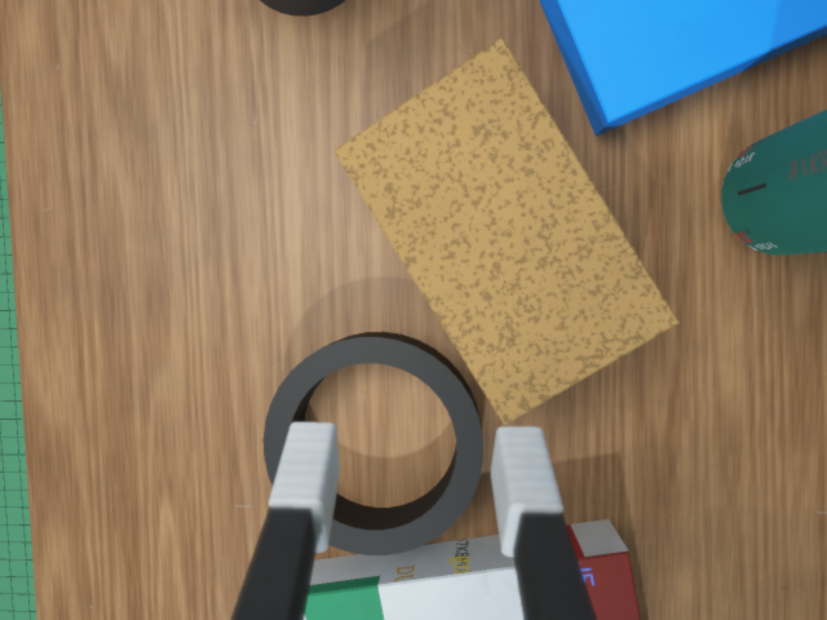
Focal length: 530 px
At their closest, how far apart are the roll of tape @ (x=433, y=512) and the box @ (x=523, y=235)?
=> 0.8 centimeters.
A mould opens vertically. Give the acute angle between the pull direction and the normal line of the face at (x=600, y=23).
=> 0 deg.
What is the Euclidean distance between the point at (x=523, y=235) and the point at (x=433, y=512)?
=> 12.8 centimeters.
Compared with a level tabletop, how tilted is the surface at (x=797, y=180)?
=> 90 deg.
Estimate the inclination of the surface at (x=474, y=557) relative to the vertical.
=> 0 deg.
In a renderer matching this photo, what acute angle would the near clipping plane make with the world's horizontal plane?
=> 6 deg.
